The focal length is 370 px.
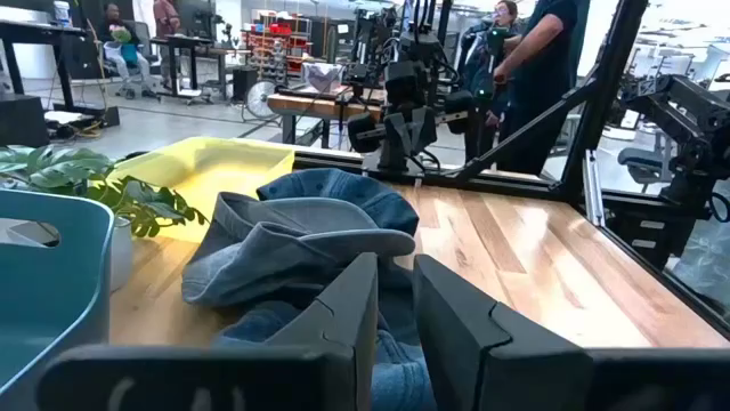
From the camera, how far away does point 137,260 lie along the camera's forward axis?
40.3 cm

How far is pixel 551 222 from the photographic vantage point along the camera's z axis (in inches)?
25.89

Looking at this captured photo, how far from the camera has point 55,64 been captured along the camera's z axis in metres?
3.906

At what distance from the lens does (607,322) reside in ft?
1.310

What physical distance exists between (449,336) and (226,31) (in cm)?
501.9

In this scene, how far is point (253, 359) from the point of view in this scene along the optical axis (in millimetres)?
34

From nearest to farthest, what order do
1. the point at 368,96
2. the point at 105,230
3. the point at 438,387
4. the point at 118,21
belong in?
the point at 438,387 < the point at 105,230 < the point at 368,96 < the point at 118,21

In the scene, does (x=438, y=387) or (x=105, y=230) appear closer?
(x=438, y=387)

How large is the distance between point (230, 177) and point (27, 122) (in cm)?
372.5

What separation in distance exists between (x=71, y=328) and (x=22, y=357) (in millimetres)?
103

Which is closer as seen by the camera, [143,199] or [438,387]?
[438,387]

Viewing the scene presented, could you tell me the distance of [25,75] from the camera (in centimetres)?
378.8

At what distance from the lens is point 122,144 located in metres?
3.326

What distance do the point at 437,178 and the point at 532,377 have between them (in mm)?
735

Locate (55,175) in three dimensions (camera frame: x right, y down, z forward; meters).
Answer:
(-0.238, -0.026, 0.278)

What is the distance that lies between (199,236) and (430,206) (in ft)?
1.259

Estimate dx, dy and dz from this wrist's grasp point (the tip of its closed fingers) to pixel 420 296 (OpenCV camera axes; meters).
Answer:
(0.004, 0.003, -0.014)

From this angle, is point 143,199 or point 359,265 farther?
point 143,199

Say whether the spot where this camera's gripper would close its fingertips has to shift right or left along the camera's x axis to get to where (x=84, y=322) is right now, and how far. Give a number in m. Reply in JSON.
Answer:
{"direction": "left", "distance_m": 0.185}

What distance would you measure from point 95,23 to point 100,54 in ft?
1.041

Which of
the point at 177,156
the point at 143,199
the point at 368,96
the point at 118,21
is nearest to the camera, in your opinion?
the point at 143,199

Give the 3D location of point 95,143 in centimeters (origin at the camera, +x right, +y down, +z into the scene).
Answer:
(-244.5, -59.4, 328.4)

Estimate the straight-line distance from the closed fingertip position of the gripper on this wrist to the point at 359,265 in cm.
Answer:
2.1

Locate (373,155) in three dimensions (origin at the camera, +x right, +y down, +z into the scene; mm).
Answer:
(14, -119, 825)

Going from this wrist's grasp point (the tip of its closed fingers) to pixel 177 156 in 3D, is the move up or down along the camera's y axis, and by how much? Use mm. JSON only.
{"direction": "up", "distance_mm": 107}

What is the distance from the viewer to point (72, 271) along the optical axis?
27.3cm

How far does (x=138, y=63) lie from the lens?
177.39 inches
